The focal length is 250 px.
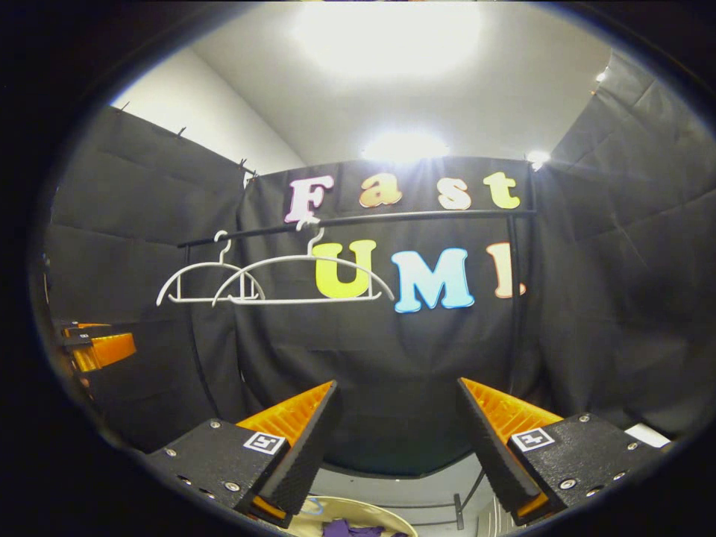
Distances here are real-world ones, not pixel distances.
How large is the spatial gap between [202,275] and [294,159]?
7.171 feet

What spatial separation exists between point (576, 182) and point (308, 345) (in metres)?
1.433

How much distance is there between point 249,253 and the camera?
48.01 inches

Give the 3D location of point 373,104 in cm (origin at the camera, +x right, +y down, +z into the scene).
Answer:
(5.6, -175.3, 174.3)

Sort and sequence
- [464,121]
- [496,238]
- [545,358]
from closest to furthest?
[545,358] → [496,238] → [464,121]

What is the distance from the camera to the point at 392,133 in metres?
2.272

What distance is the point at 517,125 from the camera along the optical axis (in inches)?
66.44

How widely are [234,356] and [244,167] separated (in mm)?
1315

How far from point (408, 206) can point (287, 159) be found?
1.959m

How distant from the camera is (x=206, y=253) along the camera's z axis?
106.9 centimetres

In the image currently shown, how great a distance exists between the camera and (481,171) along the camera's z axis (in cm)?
111.6

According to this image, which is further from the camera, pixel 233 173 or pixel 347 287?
pixel 233 173

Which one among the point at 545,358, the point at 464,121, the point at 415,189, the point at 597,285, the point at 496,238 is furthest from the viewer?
the point at 464,121

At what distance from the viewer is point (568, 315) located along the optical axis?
0.663m

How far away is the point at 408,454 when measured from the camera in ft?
2.671

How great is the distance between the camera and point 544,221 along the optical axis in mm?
904

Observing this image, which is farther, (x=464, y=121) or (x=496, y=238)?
(x=464, y=121)

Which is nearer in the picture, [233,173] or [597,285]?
[597,285]

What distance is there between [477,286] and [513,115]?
2.190 m

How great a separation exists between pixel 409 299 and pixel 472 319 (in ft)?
0.983

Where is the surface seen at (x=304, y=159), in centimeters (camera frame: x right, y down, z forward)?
(-76.1, -162.3, 281.5)

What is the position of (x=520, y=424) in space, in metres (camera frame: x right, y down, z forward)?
(0.070, 0.083, 0.068)

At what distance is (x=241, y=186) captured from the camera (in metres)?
1.336
